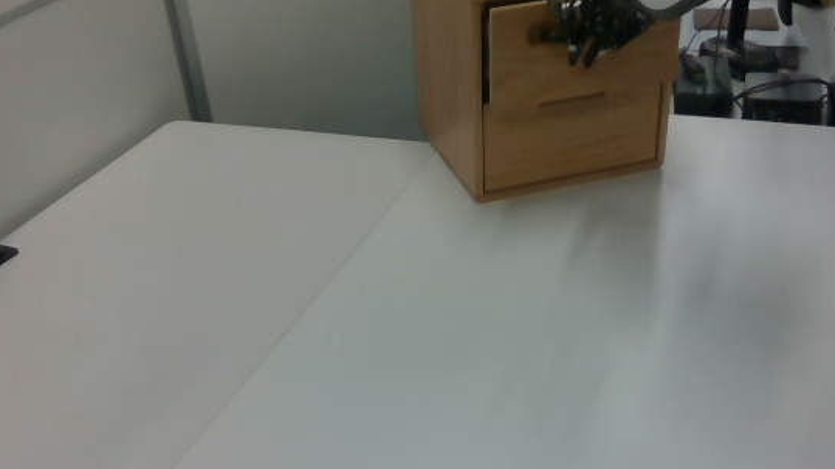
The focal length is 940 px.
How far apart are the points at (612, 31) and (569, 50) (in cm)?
7.5
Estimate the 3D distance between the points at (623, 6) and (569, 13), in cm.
7.8
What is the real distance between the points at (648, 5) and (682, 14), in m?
0.04
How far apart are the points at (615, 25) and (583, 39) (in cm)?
5.2
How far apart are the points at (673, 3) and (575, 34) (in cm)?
27.9
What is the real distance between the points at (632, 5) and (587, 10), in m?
0.07
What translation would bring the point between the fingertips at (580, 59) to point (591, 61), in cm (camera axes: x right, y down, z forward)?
1.4, 0.6, -1.1
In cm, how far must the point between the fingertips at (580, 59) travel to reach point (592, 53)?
2.3
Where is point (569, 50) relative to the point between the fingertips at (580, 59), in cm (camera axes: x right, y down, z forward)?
-1.9, -0.7, -2.0
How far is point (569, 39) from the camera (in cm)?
135.1
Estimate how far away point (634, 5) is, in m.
1.27
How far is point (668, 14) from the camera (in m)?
1.11
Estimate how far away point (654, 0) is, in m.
1.10
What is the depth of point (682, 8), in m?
1.09
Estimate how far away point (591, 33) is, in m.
1.34
